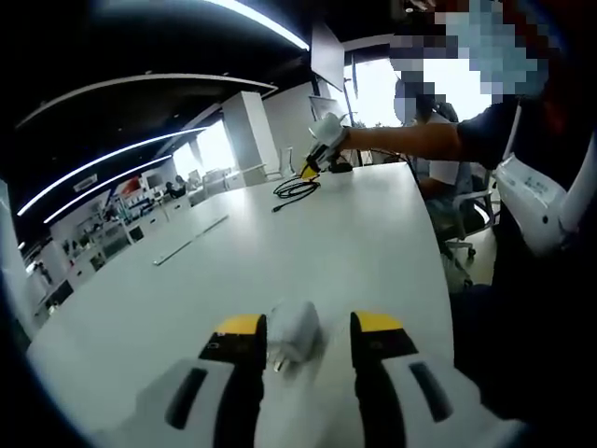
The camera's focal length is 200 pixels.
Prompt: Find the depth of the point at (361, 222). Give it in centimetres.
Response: approximately 34.1 cm

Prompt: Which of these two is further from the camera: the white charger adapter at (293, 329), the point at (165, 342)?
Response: the point at (165, 342)

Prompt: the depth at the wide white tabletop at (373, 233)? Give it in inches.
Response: approximately 11.6 in

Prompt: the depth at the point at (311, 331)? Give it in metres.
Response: approximately 0.147 m

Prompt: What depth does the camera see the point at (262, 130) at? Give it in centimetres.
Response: approximately 424.8 cm

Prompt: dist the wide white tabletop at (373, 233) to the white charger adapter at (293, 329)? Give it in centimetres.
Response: approximately 21.0 cm

